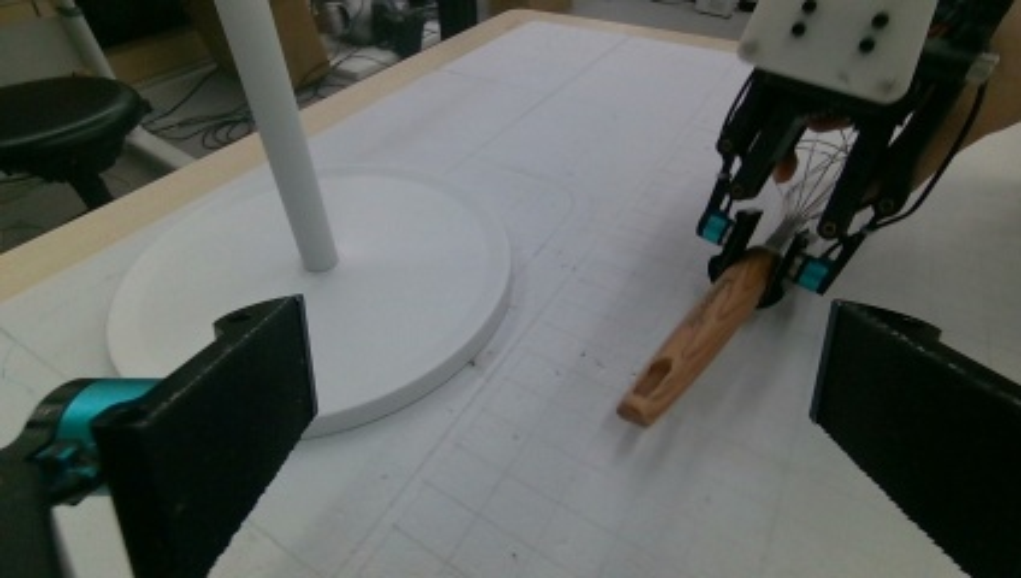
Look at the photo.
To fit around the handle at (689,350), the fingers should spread 2cm.
